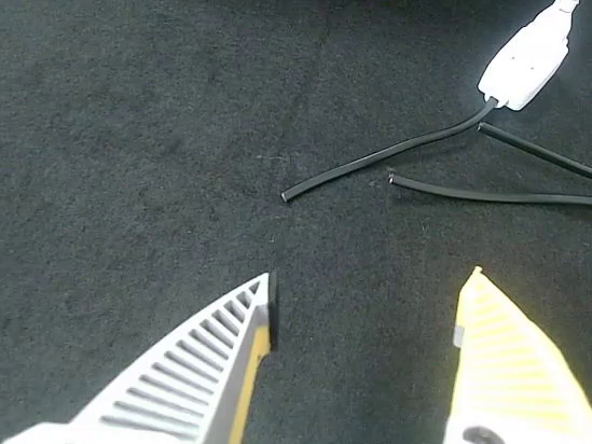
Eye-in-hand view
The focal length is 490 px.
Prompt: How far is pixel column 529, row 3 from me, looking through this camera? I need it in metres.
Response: 0.311 m

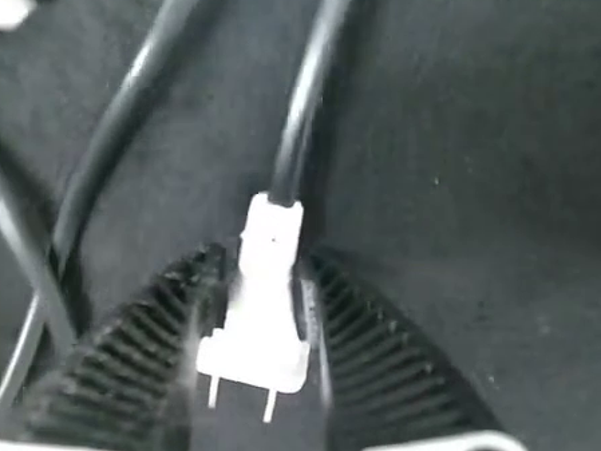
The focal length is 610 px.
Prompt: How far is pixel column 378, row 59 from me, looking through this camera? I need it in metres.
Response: 0.106 m

